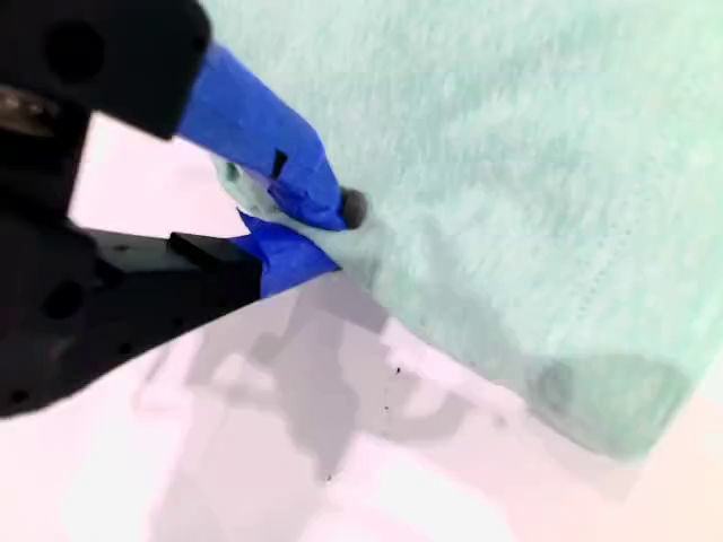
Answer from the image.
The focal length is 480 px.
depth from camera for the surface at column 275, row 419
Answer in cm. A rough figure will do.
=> 11 cm
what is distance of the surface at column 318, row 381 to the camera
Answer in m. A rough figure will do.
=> 0.11 m
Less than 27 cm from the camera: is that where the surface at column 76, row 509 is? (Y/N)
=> Y
